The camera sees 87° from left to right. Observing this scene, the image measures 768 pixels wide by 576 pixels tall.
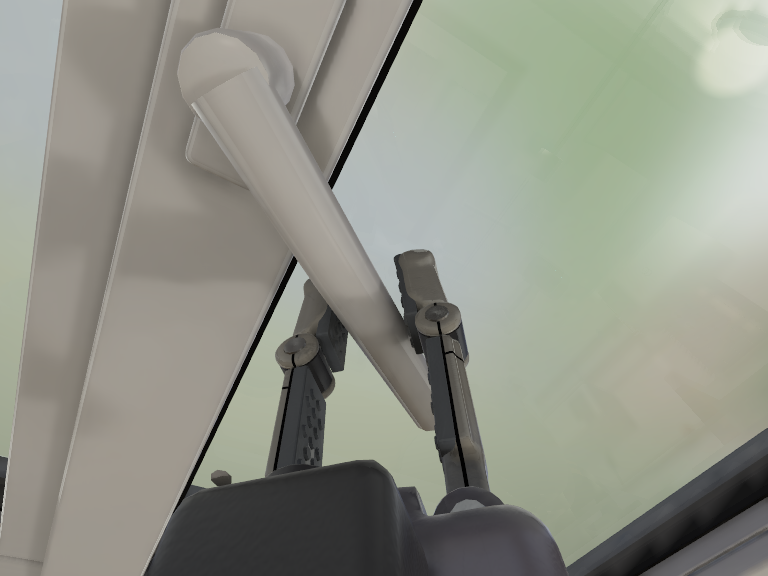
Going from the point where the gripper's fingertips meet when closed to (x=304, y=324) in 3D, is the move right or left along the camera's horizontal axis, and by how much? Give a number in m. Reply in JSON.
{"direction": "left", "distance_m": 0.019}

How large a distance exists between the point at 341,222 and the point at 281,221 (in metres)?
0.01

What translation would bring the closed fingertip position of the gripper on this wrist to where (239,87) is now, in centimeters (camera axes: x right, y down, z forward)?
(-2.6, -4.6, -4.8)

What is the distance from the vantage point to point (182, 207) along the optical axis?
5.69 inches

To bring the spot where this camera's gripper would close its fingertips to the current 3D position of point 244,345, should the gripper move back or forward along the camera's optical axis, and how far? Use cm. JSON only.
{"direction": "forward", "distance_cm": 4.9}

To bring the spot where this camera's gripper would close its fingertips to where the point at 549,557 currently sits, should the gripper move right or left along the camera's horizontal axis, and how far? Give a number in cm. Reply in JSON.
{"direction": "right", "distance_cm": 2.3}

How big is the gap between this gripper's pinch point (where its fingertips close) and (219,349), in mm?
87

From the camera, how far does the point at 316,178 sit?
9.5 cm

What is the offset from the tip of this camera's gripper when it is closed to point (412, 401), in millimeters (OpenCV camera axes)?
(13, 32, 4)

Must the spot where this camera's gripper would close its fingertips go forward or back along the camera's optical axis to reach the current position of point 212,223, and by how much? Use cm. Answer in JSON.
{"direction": "forward", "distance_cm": 1.9}

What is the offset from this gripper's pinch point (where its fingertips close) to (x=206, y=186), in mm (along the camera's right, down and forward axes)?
(-58, -41, 12)

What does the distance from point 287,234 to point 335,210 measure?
0.01 metres

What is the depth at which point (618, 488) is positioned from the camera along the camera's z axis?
1.350ft

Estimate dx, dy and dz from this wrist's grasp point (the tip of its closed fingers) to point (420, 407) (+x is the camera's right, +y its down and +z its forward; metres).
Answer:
(0.016, 0.034, 0.005)

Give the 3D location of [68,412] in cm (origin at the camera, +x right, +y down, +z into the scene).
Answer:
(-17.4, 6.9, 22.3)

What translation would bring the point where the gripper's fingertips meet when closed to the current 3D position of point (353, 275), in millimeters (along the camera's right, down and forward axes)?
(-4, -9, -25)

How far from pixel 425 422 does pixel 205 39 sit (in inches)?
4.87

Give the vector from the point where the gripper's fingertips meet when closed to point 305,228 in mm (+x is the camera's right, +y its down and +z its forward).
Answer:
(-15, -20, -33)

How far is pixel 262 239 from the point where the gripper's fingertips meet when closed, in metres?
0.05

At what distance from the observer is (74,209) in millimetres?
165
